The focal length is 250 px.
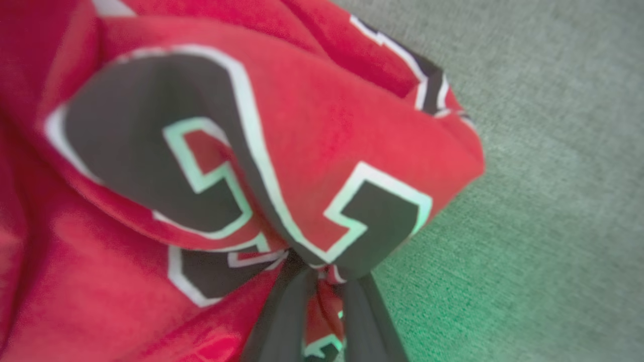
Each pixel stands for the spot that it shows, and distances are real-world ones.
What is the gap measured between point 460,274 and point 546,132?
5.2 centimetres

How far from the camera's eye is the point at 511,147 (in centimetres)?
7.5

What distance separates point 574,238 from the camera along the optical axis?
0.257ft

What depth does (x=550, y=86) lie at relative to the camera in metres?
0.072

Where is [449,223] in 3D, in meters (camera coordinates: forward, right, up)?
(0.080, 0.041, -0.014)

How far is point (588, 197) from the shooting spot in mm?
76

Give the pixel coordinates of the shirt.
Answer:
(322, 125)

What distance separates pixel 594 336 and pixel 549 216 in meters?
0.052

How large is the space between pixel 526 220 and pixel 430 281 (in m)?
0.036

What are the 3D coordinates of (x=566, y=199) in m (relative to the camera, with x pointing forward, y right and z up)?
(0.077, 0.078, -0.006)

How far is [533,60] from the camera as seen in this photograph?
0.233ft

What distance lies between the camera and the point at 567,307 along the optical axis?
0.083 metres

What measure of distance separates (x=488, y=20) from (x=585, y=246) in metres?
0.079

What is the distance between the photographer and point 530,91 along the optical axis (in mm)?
72

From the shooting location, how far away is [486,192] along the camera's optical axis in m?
0.078
